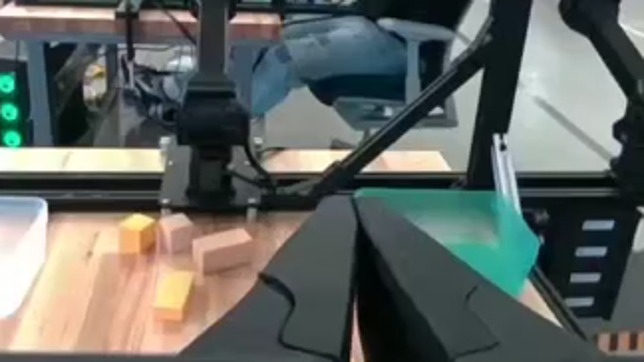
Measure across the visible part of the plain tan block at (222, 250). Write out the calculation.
Actual size ~ 6.6 cm
Endpoints: (193, 257), (252, 244)
Apparent size = sqrt((252 - 193)**2 + (257 - 244)**2) = 60 px
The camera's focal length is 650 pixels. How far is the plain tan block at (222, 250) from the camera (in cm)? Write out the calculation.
Distance = focal length * actual size / apparent size = 650 * 6.6 / 60 = 71.5 cm
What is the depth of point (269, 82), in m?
2.13
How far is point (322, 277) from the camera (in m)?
0.07
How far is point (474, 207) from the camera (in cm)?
79.1
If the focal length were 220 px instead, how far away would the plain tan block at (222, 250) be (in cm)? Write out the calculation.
Distance = focal length * actual size / apparent size = 220 * 6.6 / 60 = 24.2 cm
